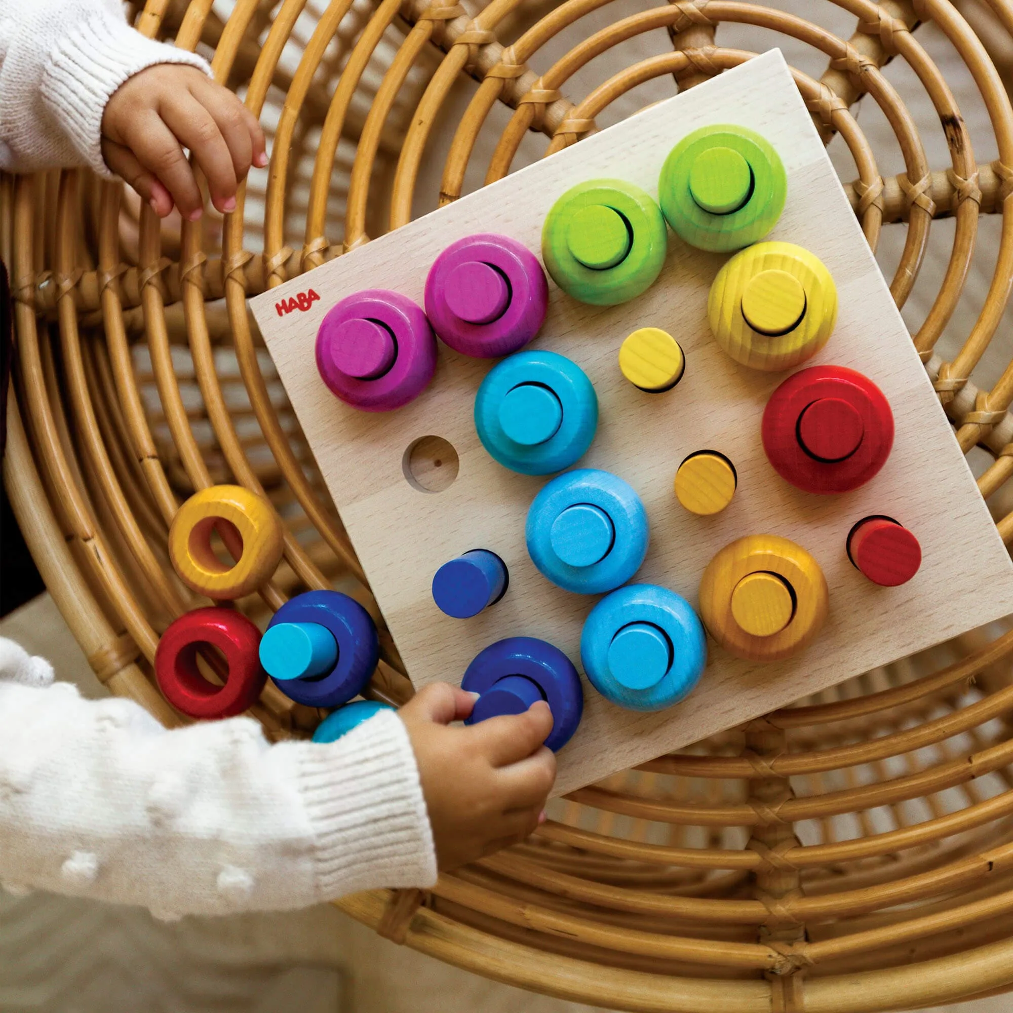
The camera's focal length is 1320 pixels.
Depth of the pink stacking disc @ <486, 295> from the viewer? Around 465 mm.
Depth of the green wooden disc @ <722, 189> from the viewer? Around 445 mm.
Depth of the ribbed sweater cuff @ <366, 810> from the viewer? Around 453 mm.
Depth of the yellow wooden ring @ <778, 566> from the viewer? Around 459 mm.
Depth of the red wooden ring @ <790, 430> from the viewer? Around 455 mm.
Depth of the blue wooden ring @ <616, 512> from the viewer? Around 461 mm.
